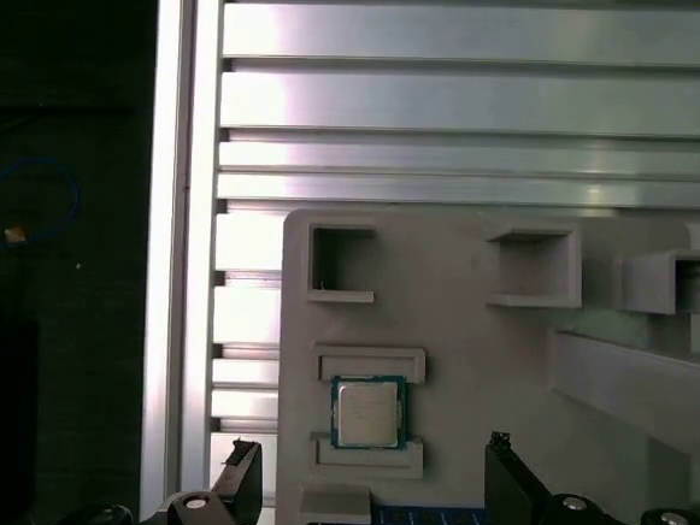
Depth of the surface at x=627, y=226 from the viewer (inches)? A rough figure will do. 10 in
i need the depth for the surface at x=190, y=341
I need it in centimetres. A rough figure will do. 26 cm
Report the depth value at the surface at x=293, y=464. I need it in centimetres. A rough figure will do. 25 cm
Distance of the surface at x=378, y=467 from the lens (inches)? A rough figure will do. 9 in
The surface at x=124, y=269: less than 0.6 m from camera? No
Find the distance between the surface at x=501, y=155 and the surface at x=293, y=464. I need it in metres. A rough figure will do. 0.20 m
